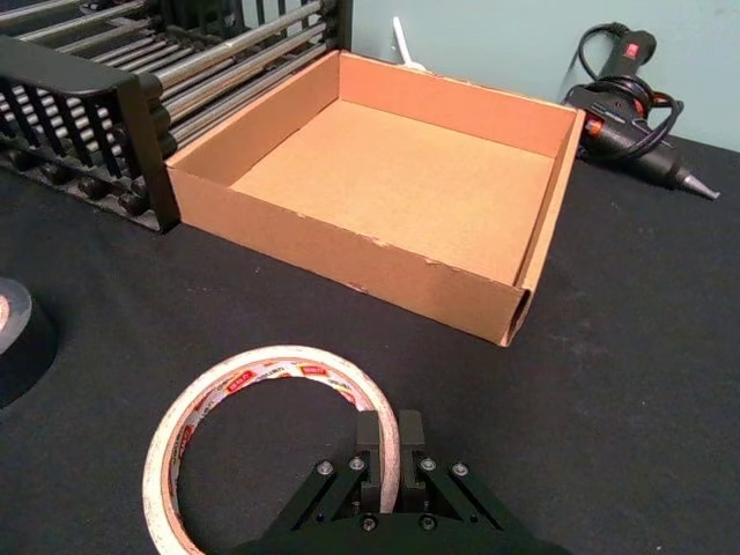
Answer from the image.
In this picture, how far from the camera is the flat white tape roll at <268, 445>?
0.179 m.

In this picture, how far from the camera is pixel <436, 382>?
0.203 m.

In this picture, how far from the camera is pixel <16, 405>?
0.185 m.

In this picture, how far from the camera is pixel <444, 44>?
0.437 m.

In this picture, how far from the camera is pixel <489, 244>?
0.271 m.

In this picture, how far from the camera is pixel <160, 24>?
0.440 m.

